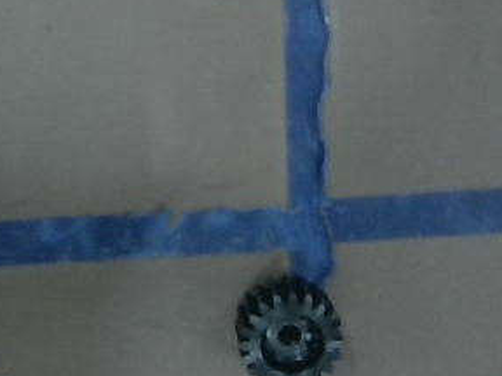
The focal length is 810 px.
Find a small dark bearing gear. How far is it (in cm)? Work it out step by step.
Location: (290, 328)
Edges: (239, 341), (341, 325)
Apparent span = √((341 − 239)² + (341 − 325)²) = 103 px
Physical span ≈ 2.2 cm
Distance from the camera = focal length × physical span ÷ apparent span = 810 × 2.2 ÷ 103 = 17.3 cm
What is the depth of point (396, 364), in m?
0.179
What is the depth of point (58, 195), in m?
0.171
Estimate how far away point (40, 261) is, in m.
0.172
